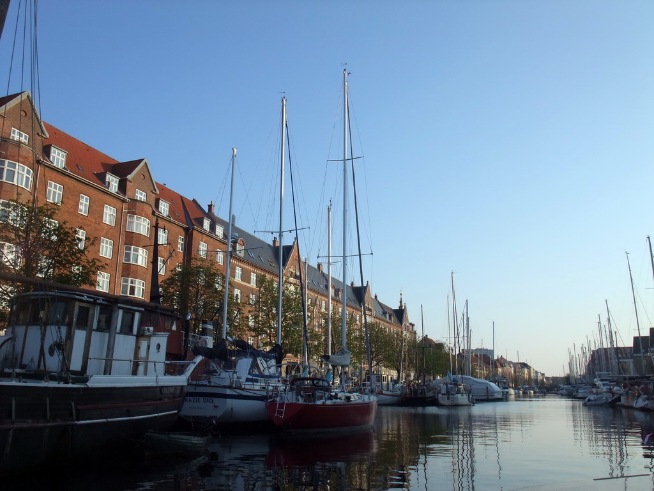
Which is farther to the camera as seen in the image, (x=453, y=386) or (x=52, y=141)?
(x=453, y=386)

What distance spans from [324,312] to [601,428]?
158ft

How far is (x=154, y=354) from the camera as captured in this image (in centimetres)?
2042

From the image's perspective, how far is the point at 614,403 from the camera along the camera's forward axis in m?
69.9

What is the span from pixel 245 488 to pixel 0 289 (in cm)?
1944

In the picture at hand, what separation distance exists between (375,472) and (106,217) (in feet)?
120

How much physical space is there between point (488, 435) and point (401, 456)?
10.8m

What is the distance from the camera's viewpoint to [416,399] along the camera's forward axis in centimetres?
6262

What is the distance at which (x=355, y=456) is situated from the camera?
63.5 feet

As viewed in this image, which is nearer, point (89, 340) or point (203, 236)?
point (89, 340)

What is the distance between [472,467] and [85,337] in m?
13.4

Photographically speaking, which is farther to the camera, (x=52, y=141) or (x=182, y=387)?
(x=52, y=141)

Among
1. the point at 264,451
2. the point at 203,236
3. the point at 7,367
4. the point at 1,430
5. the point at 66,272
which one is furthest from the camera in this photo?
the point at 203,236

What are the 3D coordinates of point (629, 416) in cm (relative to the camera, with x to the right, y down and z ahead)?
(2602, 1470, 4588)

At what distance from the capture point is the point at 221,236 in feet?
211

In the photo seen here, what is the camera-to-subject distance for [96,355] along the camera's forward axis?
17891mm

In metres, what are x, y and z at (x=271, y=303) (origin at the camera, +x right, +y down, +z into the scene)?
(-5.23, 5.53, 50.44)

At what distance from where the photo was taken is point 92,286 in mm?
30922

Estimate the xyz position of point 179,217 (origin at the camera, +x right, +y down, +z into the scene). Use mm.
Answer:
(-15790, -3048, 57188)

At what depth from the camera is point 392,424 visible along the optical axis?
34.6 m

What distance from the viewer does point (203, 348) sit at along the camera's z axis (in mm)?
25156

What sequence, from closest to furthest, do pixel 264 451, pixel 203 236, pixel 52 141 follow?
pixel 264 451
pixel 52 141
pixel 203 236

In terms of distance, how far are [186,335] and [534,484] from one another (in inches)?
636
